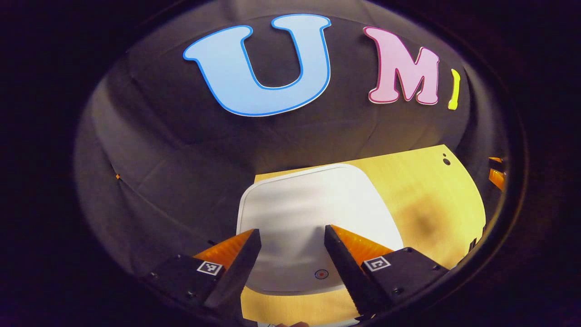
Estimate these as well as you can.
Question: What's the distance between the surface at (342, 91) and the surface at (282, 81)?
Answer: distance from the surface at (342, 91) to the surface at (282, 81) is roughly 15.6 cm

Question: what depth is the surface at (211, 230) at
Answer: The distance from the camera to the surface at (211, 230) is 64.0 cm.

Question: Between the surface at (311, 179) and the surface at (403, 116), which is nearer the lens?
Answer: Between the surface at (403, 116) and the surface at (311, 179), the one that comes first in depth is the surface at (311, 179).

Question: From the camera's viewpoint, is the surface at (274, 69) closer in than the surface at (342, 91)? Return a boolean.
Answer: True

